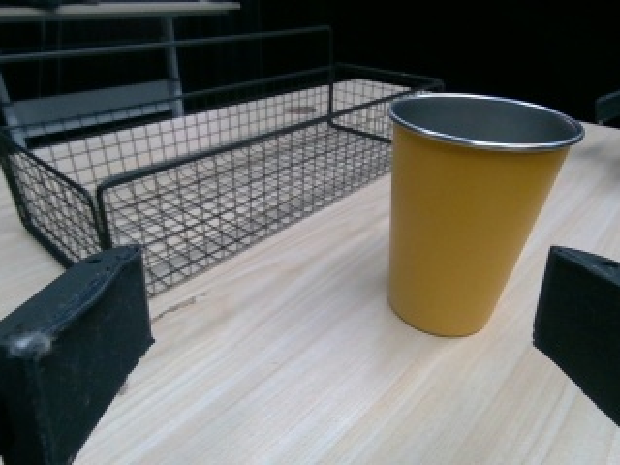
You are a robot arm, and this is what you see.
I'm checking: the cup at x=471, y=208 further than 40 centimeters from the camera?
no

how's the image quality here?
it's a bit soft and grainy, but the main things are easy to make out.

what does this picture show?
a yellow cup with a shiny metal rim stands on a light wooden table next to a black wire basket, with two dark gripper fingers at the edges.

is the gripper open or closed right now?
the gripper is open, with its two fingers spread apart.

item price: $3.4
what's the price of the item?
$3.4

